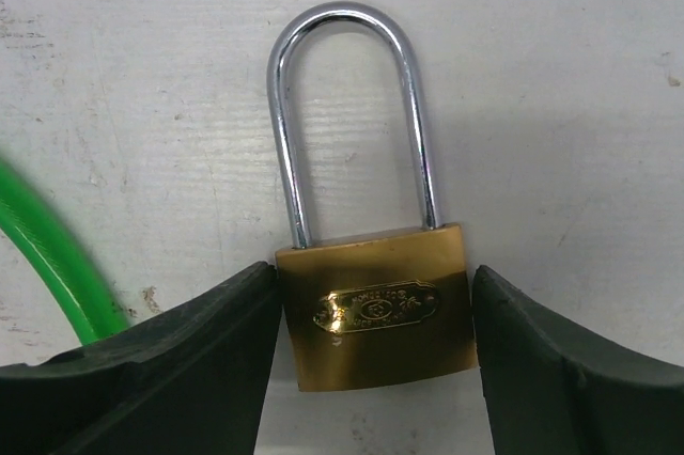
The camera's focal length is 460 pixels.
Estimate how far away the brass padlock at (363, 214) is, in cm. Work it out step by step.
Physical span ≈ 11.8 cm
Endpoints: (330, 3), (390, 384)
Span in pixels = √((390 - 330)² + (384 - 3)²) = 386 px
Distance from the camera = focal length · physical span / span in pixels = 460 · 11.8 / 386 = 14.1 cm
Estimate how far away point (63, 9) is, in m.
0.142
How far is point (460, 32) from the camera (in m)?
0.142
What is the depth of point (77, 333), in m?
0.145
